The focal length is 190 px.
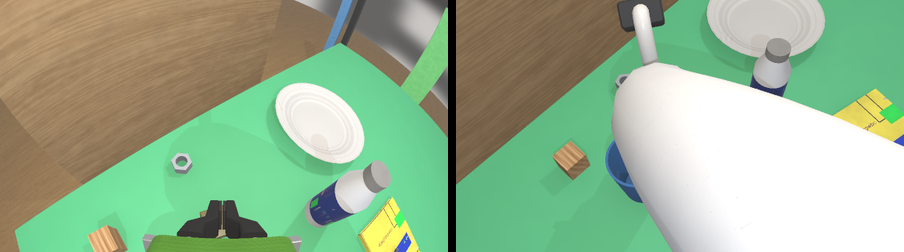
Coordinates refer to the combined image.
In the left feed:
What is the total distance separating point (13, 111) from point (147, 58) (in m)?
0.459

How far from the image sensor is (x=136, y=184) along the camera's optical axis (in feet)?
0.791

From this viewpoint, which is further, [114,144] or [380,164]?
[114,144]

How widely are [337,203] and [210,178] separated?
16.8 centimetres

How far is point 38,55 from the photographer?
28.8 cm

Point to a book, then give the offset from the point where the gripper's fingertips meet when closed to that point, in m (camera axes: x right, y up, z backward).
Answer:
(388, 232), offset (0.278, -0.114, -0.064)

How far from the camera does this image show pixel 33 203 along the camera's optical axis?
25.71 inches

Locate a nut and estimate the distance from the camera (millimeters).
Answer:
(180, 158), 268 millimeters

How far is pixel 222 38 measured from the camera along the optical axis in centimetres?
71.5

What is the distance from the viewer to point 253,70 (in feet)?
3.408

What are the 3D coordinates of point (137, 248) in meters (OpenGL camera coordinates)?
(-0.108, -0.152, -0.188)

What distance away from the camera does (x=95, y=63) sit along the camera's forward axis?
0.433 metres

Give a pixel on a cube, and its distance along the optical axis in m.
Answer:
(107, 240), 0.162 m

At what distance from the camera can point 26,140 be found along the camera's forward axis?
878 millimetres

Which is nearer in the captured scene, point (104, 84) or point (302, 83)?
point (302, 83)

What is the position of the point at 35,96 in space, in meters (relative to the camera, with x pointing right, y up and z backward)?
(-0.513, 0.081, -0.338)

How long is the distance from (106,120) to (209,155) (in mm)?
497

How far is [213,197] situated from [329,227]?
0.577 feet

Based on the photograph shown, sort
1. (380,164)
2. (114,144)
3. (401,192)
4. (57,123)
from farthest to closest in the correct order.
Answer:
(114,144) → (57,123) → (401,192) → (380,164)

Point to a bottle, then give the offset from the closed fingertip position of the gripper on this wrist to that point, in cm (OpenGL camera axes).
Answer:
[347, 194], offset (12.7, -0.6, -2.2)

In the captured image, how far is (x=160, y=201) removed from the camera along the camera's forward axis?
0.232 metres

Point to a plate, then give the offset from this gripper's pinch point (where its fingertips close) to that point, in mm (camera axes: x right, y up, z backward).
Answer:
(320,122), offset (189, 70, -206)
